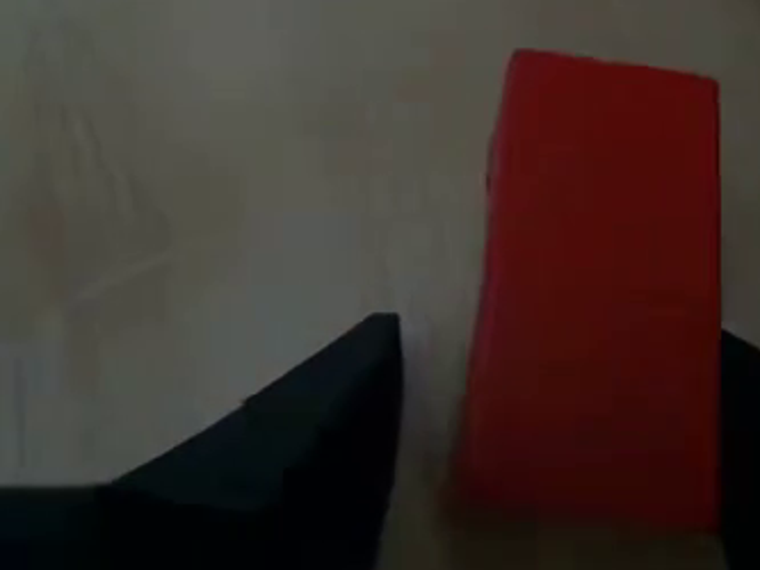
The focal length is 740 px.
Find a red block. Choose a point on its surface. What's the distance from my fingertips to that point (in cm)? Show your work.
Where the fingertips would meet: pixel (543, 350), depth ~ 10.9 cm
Red block: pixel (596, 277), depth ~ 9.2 cm
Ahead = object depth - fingertip depth = 9.2 - 10.9 = -1.7 cm
Right of the fingertips ~ 0.5 cm
Down from the fingertips ~ -1.2 cm
Total distance = sqrt(ahead**2 + right**2 + down**2) = sqrt((-1.7)**2 + 0.5**2 + (-1.2)**2) = 2.1 cm
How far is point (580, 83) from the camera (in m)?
0.102
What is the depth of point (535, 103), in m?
0.100
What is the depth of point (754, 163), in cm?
13.5
